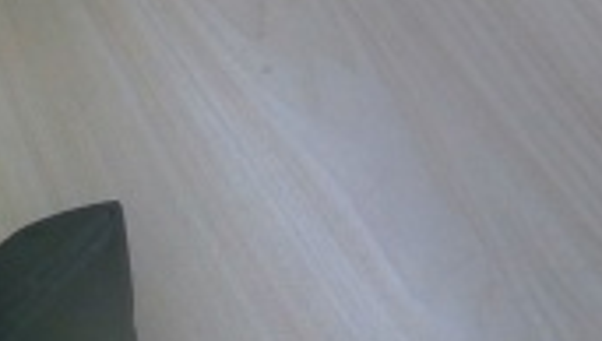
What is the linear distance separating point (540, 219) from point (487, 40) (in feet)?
0.24

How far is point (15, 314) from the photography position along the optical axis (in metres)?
0.07

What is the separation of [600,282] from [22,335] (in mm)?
191

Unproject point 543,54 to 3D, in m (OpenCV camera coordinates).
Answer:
(0.087, -0.041, 0.265)

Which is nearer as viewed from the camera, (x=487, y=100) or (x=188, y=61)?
(x=487, y=100)

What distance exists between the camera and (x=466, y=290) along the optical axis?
226mm

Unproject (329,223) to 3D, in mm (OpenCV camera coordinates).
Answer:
(10, 17, 241)

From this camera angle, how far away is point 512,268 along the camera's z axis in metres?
0.23

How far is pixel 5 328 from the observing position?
0.07 meters

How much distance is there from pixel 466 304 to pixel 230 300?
70mm

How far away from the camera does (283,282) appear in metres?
0.23

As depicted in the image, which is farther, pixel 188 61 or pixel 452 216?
pixel 188 61

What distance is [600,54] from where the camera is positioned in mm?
262

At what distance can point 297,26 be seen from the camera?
0.922ft

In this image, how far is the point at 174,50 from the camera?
281 mm

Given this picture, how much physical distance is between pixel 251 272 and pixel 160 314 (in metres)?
0.03

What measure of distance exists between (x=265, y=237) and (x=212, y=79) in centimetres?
6.4

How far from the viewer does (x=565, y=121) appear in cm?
25.0

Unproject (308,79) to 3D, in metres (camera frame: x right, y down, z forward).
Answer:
(0.004, -0.032, 0.269)

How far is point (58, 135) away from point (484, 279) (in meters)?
0.15
